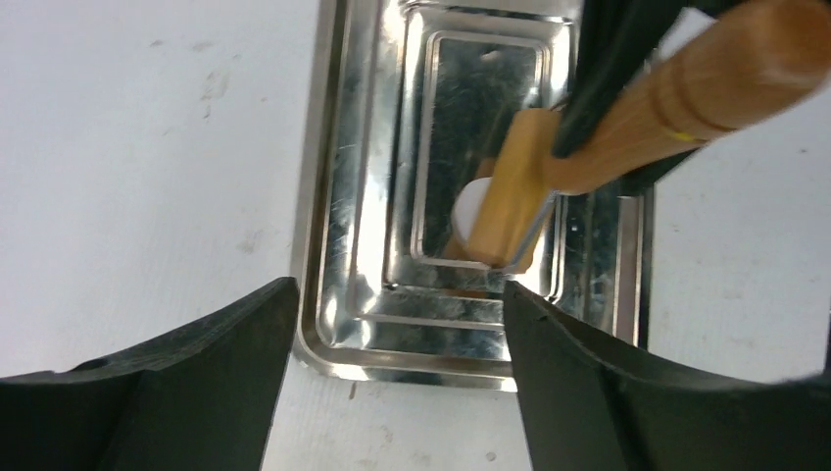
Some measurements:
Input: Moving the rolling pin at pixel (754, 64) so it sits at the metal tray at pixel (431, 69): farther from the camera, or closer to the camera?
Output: farther
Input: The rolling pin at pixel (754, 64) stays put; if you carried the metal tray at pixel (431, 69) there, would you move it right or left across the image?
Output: right
